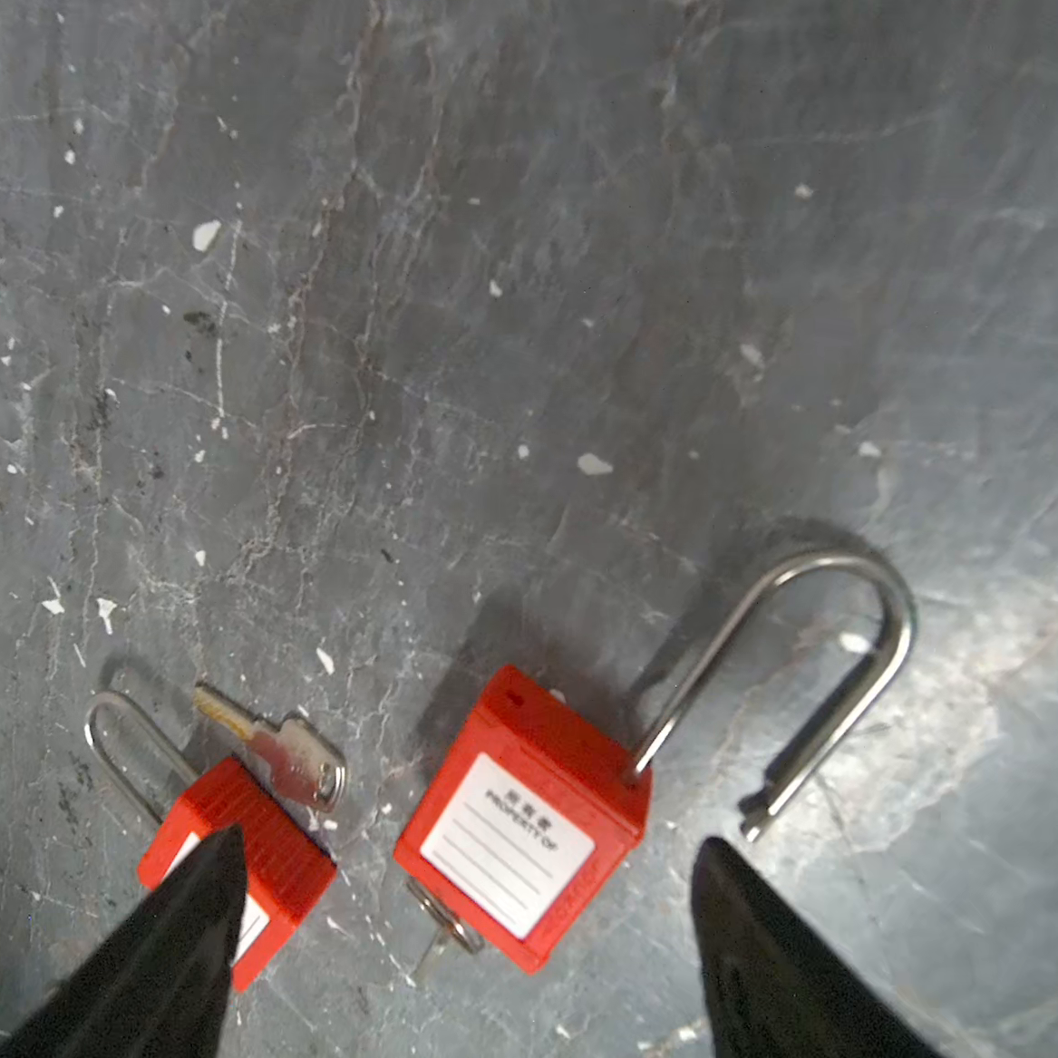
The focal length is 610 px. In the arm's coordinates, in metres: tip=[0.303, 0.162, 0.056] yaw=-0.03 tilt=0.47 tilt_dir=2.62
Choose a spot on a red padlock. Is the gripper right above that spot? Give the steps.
Red padlock: at (519, 846)
Where the gripper would land: (524, 746)
Offset right in the image ≈ 0.001 m
Offset up in the image ≈ -0.021 m
Image right, in the arm's axes = (cos(yaw), sin(yaw)) = (cos(-0.03), sin(-0.03)) = (1.000, -0.030)
Image up, in the arm's axes = (-sin(yaw), cos(yaw)) = (0.030, 1.000)
Move = offset right × image right + offset up × image up = 0.001 × (1.000, -0.030) + (-0.021) × (0.030, 1.000) = (0.000, -0.021) m
New position = tip + move = (0.303, 0.162) + (0.000, -0.021) = (0.303, 0.141) m
Length of the move = √(0.000² + (-0.021)²) = 0.021 m
Lined up (within 0.02 m)? 0.021 ≥ 0.02, so no
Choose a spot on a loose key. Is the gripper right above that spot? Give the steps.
Loose key: at (284, 748)
Where the gripper would land: (524, 746)
Offset right in the image ≈ -0.072 m
Offset up in the image ≈ -0.029 m
Image right, in the arm's axes = (cos(yaw), sin(yaw)) = (cos(-0.03), sin(-0.03)) = (1.000, -0.030)
Image up, in the arm's axes = (-sin(yaw), cos(yaw)) = (0.030, 1.000)
Move = offset right × image right + offset up × image up = -0.072 × (1.000, -0.030) + (-0.029) × (0.030, 1.000) = (-0.073, -0.027) m
New position = tip + move = (0.303, 0.162) + (-0.073, -0.027) = (0.230, 0.135) m
Length of the move = √((-0.073)² + (-0.027)²) = 0.078 m
Lined up (within 0.02 m)? 0.078 ≥ 0.02, so no
